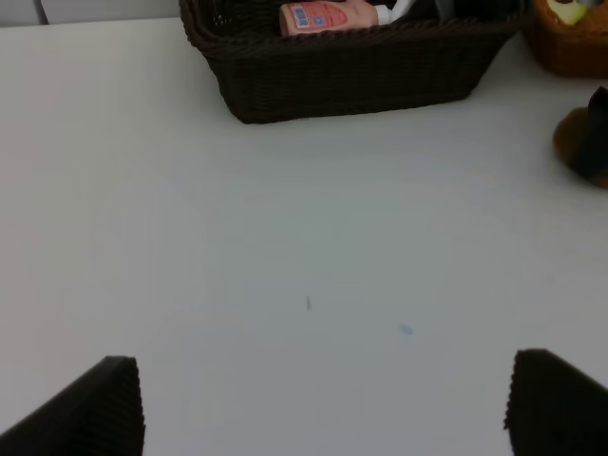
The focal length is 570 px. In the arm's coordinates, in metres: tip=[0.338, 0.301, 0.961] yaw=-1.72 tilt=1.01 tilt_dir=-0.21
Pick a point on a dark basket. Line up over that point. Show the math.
Dark basket: at (351, 80)
Spot straight below the gripper: below the image
Offset right in the image ≈ 0.060 m
Offset up in the image ≈ 0.357 m
Image right, in the arm's axes = (cos(yaw), sin(yaw)) = (cos(-1.72), sin(-1.72)) = (-0.149, -0.989)
Image up, in the arm's axes = (-sin(yaw), cos(yaw)) = (0.989, -0.149)
Move = offset right × image right + offset up × image up = 0.060 × (-0.149, -0.989) + 0.357 × (0.989, -0.149) = (0.344, -0.113) m
Target = tip + move = (0.338, 0.301) + (0.344, -0.113) = (0.682, 0.188) m
Length of the move = √(0.344² + (-0.113)²) = 0.362 m
Lined up before moving (within 0.02 m)? 0.362 ≥ 0.02, so no
